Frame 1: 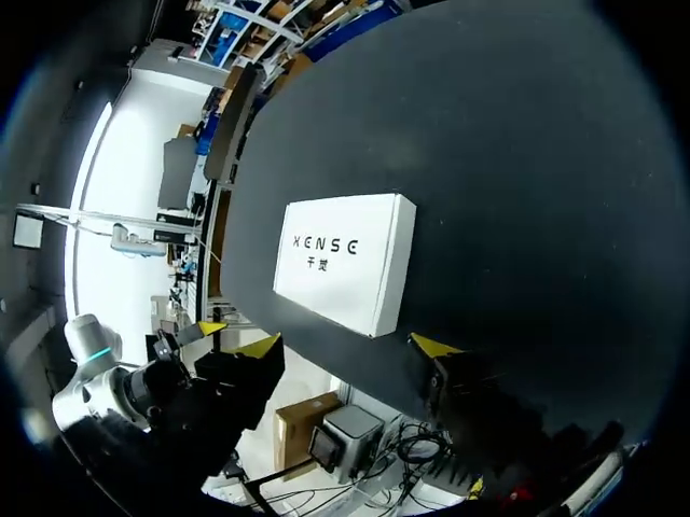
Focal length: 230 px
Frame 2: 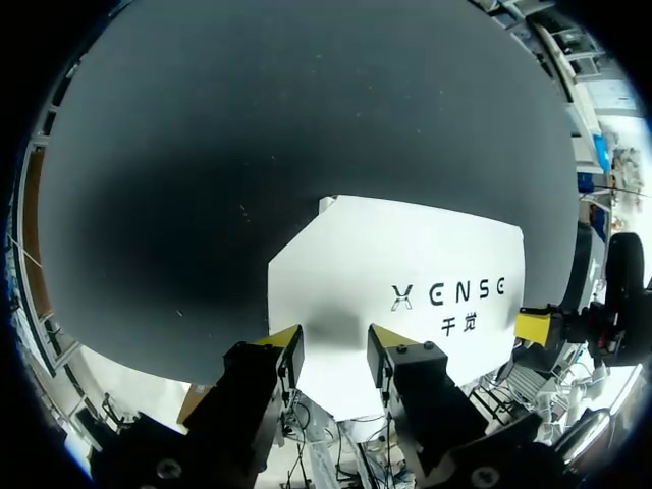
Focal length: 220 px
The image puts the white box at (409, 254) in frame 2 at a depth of 5.0 in.
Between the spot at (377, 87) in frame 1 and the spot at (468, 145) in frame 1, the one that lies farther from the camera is the spot at (377, 87) in frame 1.
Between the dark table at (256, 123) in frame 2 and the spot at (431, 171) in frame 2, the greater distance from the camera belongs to the spot at (431, 171) in frame 2.
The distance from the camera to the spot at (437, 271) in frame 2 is 5.3 in.
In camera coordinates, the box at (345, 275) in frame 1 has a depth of 9.3 in.
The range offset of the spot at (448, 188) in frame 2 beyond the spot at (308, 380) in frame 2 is 2.4 in.
